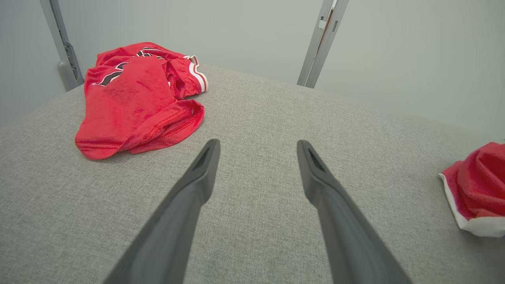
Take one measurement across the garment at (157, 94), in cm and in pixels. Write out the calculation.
Actual size ≈ 16.7 cm
Endpoints: (86, 106), (207, 86)
Size in pixels = √((207 - 86)² + (106 - 86)²) = 123 px
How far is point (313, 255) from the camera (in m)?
0.166
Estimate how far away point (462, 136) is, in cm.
40.0
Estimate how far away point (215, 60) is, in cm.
78.0
